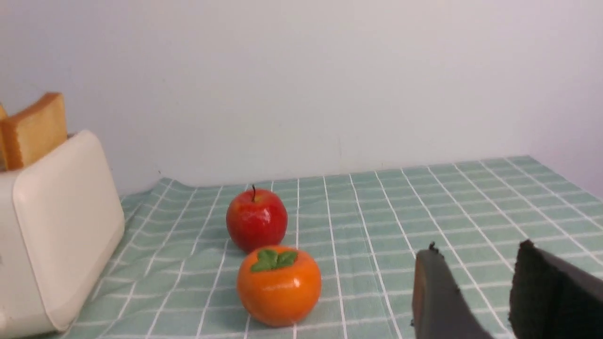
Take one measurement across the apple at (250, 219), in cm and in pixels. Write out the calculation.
Actual span ≈ 7.3 cm
Edges: (227, 226), (285, 209)
Span in pixels = √((285 - 227)² + (226 - 209)²) = 60 px
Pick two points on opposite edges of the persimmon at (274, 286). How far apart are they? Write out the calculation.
Actual span ≈ 8.2 cm
Edges: (236, 286), (321, 286)
Span in pixels = 321 - 236 = 85 px
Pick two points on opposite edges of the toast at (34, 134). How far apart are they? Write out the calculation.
Actual span ≈ 5.0 cm
Edges: (25, 109), (42, 156)
Span in pixels = √((42 - 25)² + (156 - 109)²) = 50 px
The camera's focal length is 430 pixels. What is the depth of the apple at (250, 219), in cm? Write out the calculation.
Depth = focal length × actual span / span in pixels = 430 × 7.3 / 60 = 52.3 cm
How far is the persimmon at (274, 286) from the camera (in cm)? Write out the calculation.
Depth = focal length × actual span / span in pixels = 430 × 8.2 / 85 = 41.5 cm
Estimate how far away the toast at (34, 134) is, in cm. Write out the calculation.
Depth = focal length × actual span / span in pixels = 430 × 5.0 / 50 = 43.0 cm
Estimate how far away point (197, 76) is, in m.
0.66
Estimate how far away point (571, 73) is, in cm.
66.8
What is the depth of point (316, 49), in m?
0.65
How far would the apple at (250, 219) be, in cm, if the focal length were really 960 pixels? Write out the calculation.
Depth = focal length × actual span / span in pixels = 960 × 7.3 / 60 = 116.8 cm
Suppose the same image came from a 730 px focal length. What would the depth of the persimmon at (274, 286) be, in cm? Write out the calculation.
Depth = focal length × actual span / span in pixels = 730 × 8.2 / 85 = 70.4 cm
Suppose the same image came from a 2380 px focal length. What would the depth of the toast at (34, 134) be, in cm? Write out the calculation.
Depth = focal length × actual span / span in pixels = 2380 × 5.0 / 50 = 238.0 cm
